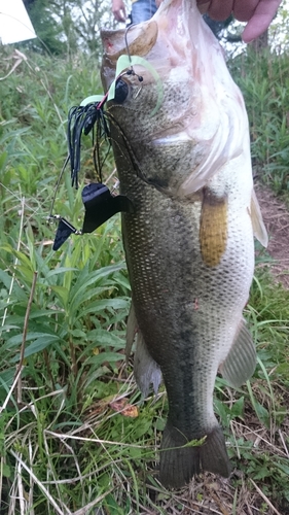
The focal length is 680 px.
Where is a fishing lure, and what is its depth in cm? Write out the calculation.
Location: (101, 134)
Opposite edges: (56, 249), (125, 33)
Apparent size = √((125 − 56)² + (249 − 33)²) = 227 px
Real size ≈ 13.0 cm
Depth = focal length × real size / apparent size = 680 × 13.0 / 227 = 38.9 cm
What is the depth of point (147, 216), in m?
0.41
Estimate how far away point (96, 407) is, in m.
0.52
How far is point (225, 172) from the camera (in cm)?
41.1
